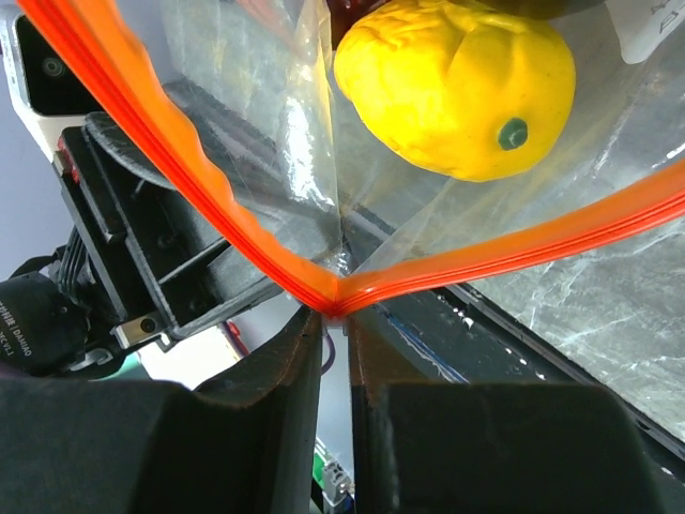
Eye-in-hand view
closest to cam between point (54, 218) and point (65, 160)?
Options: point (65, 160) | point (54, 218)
point (65, 160)
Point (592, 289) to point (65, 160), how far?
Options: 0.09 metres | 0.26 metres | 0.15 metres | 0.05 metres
0.26 metres
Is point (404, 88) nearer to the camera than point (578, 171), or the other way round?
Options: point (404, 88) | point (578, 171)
point (404, 88)
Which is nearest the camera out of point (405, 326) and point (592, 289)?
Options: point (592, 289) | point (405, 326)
point (592, 289)
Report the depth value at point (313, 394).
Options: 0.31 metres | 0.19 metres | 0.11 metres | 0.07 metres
0.11 metres
